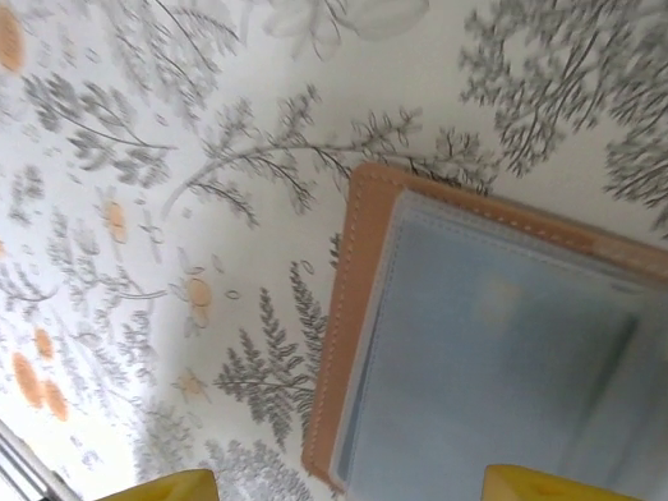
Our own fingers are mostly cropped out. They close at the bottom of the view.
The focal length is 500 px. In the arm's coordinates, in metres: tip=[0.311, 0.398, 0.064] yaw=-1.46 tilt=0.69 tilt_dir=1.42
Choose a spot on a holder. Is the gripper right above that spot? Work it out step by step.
Holder: pixel (507, 378)
Going straight down, the gripper lands at: (461, 399)
Offset right in the picture ≈ 0.012 m
Offset up in the picture ≈ 0.009 m
Picture right, in the arm's axes = (cos(yaw), sin(yaw)) = (cos(-1.46), sin(-1.46)) = (0.111, -0.994)
Picture up, in the arm's axes = (-sin(yaw), cos(yaw)) = (0.994, 0.111)
Move = offset right × picture right + offset up × picture up = 0.012 × (0.111, -0.994) + 0.009 × (0.994, 0.111) = (0.010, -0.011) m
Target = tip + move = (0.311, 0.398) + (0.010, -0.011) = (0.321, 0.387) m
Distance to move = √(0.010² + (-0.011)²) = 0.015 m
Lined up (within 0.02 m)? 0.015 < 0.02, so yes
